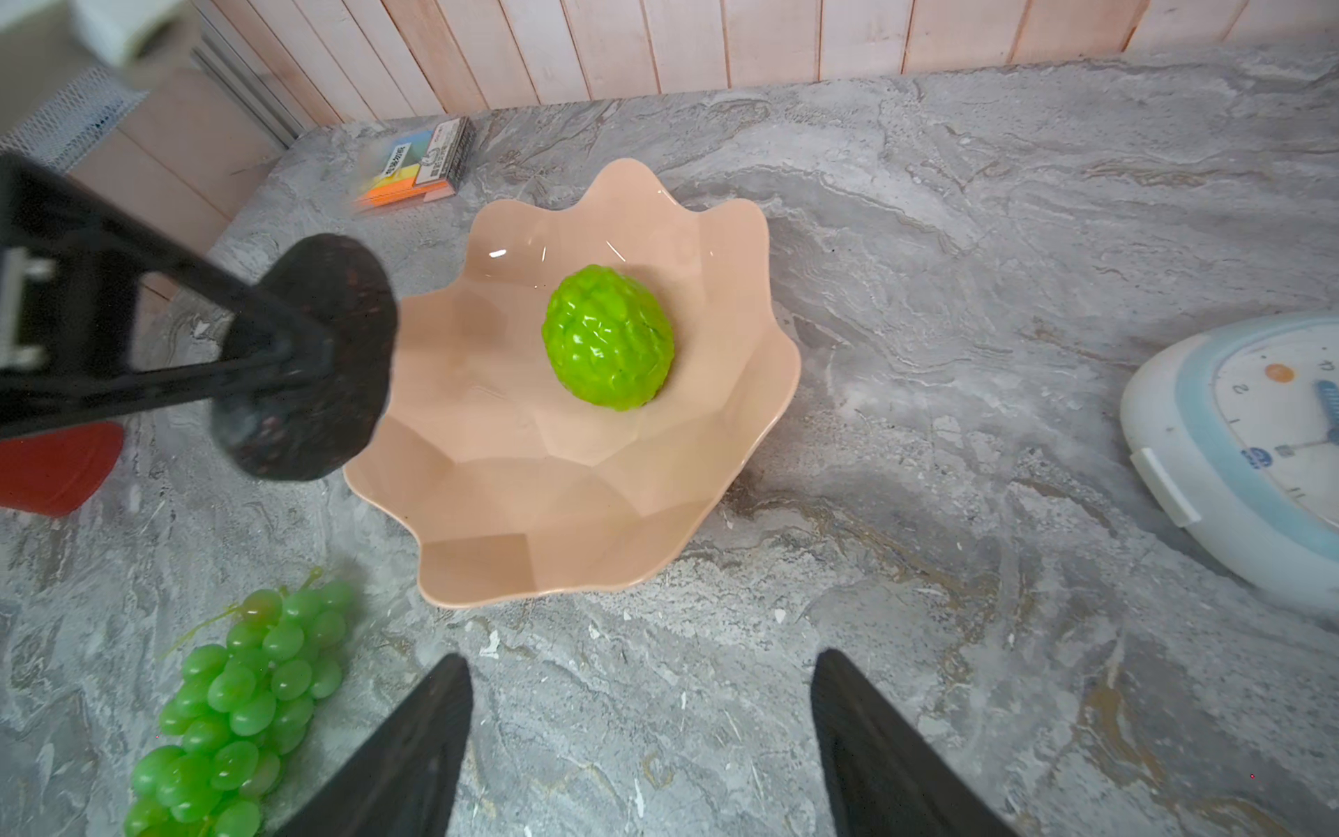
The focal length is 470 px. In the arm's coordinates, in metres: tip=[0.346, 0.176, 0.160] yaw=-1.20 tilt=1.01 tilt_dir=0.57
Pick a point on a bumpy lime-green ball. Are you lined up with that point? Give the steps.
Bumpy lime-green ball: at (607, 326)
Where the gripper would land if it went straight down: (741, 692)
Gap right in the picture ~ -0.044 m
Gap up in the picture ~ 0.152 m
Picture right, in the arm's axes = (cos(yaw), sin(yaw)) = (cos(-1.20), sin(-1.20)) = (0.362, -0.932)
Picture up, in the arm's axes = (-sin(yaw), cos(yaw)) = (0.932, 0.362)
Move = gap right * picture right + gap up * picture up = -0.044 * (0.362, -0.932) + 0.152 * (0.932, 0.362) = (0.126, 0.096) m
Target = tip + move = (0.346, 0.176) + (0.126, 0.096) = (0.472, 0.272) m
Length of the move = sqrt(0.126**2 + 0.096**2) = 0.158 m
Lined up (within 0.02 m)? 0.158 >= 0.02, so no
